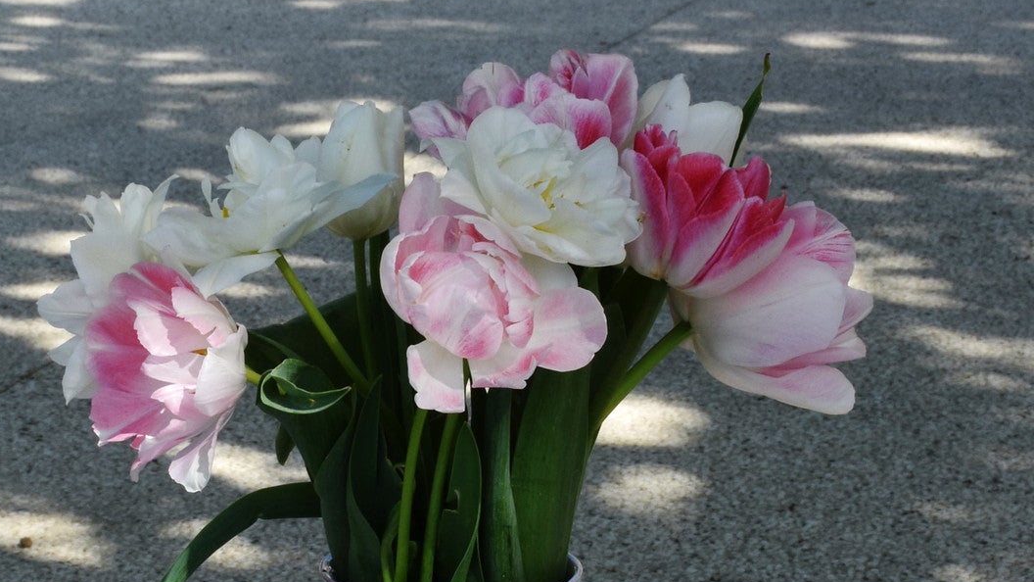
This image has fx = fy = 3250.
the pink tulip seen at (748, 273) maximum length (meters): 0.122
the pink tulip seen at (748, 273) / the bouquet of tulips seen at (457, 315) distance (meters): 0.119
